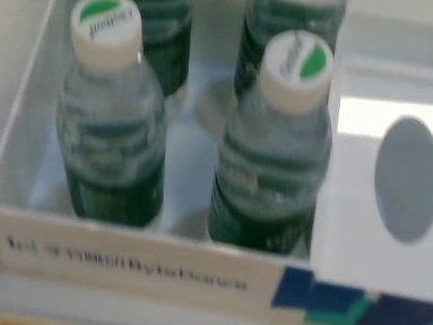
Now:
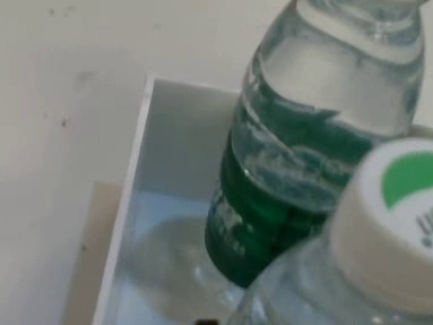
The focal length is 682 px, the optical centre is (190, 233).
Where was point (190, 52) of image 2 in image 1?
out of view
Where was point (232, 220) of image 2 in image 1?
hidden
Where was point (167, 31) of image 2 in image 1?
out of view
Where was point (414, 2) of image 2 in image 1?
out of view
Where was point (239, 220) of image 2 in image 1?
hidden
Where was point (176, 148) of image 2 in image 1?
hidden
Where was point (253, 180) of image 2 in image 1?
hidden
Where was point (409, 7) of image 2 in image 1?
out of view
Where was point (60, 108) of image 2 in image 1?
out of view
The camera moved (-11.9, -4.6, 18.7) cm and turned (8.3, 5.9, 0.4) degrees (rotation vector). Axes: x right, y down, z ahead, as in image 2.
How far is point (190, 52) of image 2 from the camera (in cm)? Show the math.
In image 1: out of view, so can't triangulate
Depth by eye ≈ 43.0 cm
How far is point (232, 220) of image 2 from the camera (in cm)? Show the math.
In image 1: hidden, so can't triangulate
Depth by eye ≈ 27.1 cm
